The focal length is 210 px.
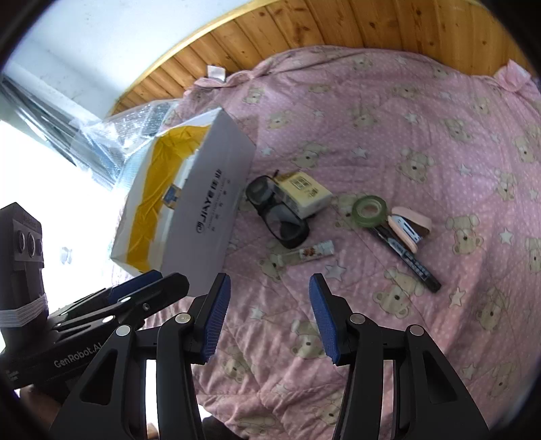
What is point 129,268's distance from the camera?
31.0 cm

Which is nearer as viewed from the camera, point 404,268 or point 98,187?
point 404,268

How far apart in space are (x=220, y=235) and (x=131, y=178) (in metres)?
0.693

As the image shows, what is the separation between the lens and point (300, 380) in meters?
0.215

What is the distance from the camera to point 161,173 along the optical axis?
0.449 metres

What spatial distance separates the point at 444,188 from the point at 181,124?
1.564 feet

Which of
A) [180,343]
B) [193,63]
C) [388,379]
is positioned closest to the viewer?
[180,343]

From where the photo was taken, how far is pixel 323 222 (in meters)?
0.290

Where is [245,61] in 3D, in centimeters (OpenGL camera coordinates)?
(-6.6, 46.8, -46.3)

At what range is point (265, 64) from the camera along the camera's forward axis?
17.04 inches

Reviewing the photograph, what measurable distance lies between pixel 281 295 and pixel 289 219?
0.112 m

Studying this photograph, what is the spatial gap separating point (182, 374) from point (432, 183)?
33.2cm

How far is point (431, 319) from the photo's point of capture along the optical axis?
175 mm

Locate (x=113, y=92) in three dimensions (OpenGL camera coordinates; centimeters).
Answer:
(-78.5, 66.5, -67.3)

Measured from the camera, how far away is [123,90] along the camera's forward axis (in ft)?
2.158

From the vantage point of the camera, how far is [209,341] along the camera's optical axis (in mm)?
72

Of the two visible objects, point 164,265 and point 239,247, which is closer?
point 164,265
